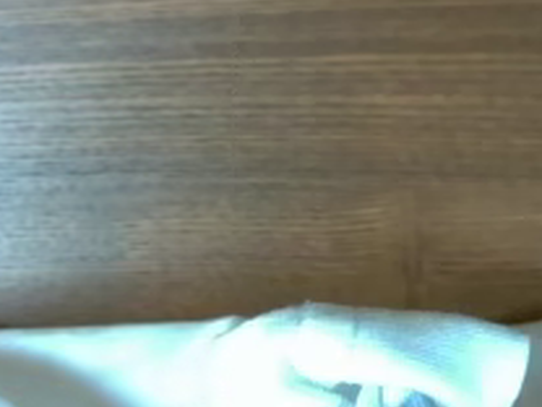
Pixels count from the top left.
3D distance between pixel (300,50) and pixel (345,202): 0.051 metres
Euclidean distance pixel (29,37) to pixel (175,316): 0.107 metres
pixel (332,306) distance from viewpoint: 0.275 metres
